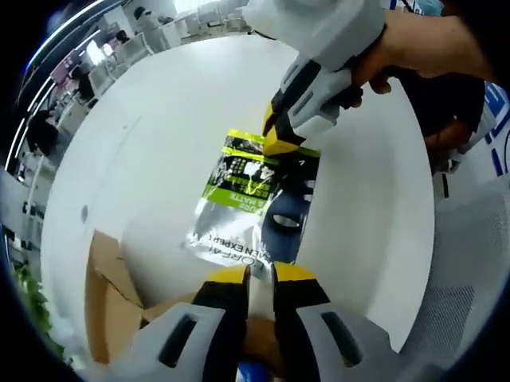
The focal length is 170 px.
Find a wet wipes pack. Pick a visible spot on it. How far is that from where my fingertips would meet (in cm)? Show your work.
Where the fingertips would meet: pixel (258, 254), depth ≈ 12.4 cm
Wet wipes pack: pixel (252, 210), depth ≈ 17.6 cm
Ahead = object depth - fingertip depth = 17.6 - 12.4 = 5.2 cm
Right of the fingertips ≈ -0.7 cm
Down from the fingertips ≈ -2.8 cm
Total distance = √(ahead² + right² + down²) = √(5.2² + (-0.7)² + (-2.8)²) = 5.9 cm
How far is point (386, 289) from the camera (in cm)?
12.8
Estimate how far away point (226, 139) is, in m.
0.216
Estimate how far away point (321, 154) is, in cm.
19.6
